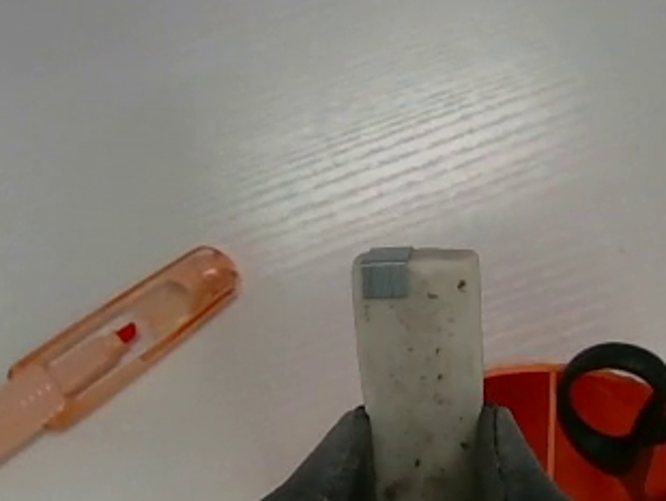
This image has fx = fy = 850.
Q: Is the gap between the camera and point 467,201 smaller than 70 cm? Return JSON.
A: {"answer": true}
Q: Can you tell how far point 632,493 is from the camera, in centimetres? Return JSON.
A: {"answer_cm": 21.8}
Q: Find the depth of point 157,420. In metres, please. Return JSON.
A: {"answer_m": 0.304}
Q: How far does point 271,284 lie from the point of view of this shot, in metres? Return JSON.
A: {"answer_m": 0.306}
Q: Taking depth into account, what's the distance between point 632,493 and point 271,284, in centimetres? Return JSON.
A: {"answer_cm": 14.5}
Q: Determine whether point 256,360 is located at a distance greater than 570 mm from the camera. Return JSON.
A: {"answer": false}
